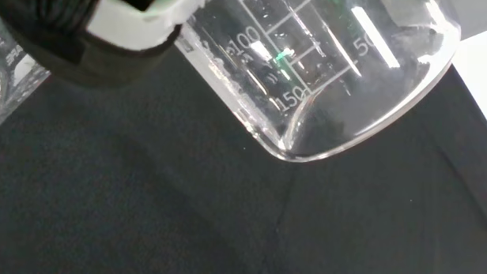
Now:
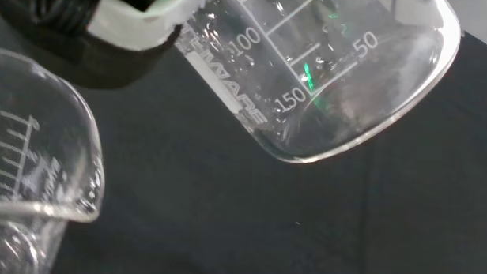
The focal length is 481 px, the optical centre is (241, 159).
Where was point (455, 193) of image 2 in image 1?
[381, 166]
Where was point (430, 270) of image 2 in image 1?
[343, 222]
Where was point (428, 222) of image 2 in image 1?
[353, 182]
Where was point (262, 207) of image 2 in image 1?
[223, 120]
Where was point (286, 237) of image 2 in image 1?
[236, 154]
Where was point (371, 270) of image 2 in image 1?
[297, 206]
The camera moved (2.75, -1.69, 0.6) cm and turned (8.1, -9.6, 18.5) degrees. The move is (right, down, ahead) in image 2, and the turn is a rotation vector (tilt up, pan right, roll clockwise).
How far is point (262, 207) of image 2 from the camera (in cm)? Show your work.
In image 1: (223, 120)
Lens distortion: small
With the camera's turn undone = (223, 120) rotated by (-8.1, 9.6, -18.5) degrees = (302, 182)
Parallax in x = 302 - 262 = 40 px
Pixels from centre = 302 - 241 = 61 px
Depth = (focal length * move right - pixels from centre * move ahead) / parallax = (481 * 2.75 - 61 * 0.6) / 40 = (1322.75 - 36.6) / 40 = 1286.15 / 40 = 32.2 cm
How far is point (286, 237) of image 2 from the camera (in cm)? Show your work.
In image 1: (236, 154)
Lens distortion: small
With the camera's turn undone = (236, 154) rotated by (-8.1, 9.6, -18.5) degrees = (326, 210)
Parallax in x = 326 - 286 = 40 px
Pixels from centre = 326 - 241 = 85 px
Depth = (focal length * move right - pixels from centre * move ahead) / parallax = (481 * 2.75 - 85 * 0.6) / 40 = (1322.75 - 51) / 40 = 1271.75 / 40 = 31.8 cm
